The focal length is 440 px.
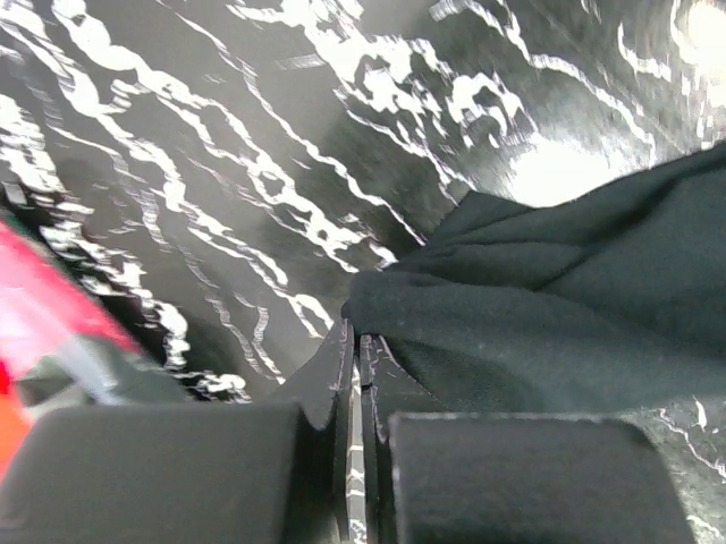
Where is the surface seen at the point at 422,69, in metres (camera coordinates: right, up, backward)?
(0.038, 0.134, -0.286)

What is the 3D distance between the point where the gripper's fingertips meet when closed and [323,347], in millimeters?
34

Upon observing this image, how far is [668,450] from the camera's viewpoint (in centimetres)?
30.2

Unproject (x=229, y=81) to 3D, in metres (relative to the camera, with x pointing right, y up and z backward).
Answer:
(-0.097, 0.140, -0.315)

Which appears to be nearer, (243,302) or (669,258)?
(669,258)

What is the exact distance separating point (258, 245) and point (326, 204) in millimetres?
63

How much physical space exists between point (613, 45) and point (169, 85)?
0.300 meters

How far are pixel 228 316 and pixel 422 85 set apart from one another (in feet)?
0.741

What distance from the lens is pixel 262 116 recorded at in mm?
315

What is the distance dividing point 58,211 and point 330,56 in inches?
10.42

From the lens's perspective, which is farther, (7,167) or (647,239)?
(7,167)

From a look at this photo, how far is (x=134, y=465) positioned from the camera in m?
0.032

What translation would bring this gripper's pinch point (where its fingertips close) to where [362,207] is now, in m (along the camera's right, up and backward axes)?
(0.000, 0.068, -0.164)

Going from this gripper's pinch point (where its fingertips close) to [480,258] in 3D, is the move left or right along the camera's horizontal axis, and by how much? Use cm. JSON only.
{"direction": "right", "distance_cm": 7.5}

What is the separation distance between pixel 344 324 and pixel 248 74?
0.245 meters

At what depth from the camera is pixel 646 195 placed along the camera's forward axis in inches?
10.37

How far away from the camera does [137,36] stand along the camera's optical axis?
32.3 cm

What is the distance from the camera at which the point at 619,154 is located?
0.271m

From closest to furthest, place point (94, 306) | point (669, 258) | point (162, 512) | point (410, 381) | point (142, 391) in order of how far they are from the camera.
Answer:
point (162, 512) → point (410, 381) → point (669, 258) → point (142, 391) → point (94, 306)

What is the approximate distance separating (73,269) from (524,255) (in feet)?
1.204

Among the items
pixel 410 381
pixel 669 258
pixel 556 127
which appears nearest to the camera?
pixel 410 381

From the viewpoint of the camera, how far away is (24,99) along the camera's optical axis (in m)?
0.355

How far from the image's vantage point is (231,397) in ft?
1.217

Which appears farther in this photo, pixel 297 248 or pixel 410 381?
pixel 297 248

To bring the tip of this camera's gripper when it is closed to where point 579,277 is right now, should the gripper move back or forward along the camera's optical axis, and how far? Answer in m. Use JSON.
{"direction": "forward", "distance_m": 0.116}

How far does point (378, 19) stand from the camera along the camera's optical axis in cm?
28.5

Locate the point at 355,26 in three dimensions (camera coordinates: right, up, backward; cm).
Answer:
(-0.6, 16.5, -28.9)
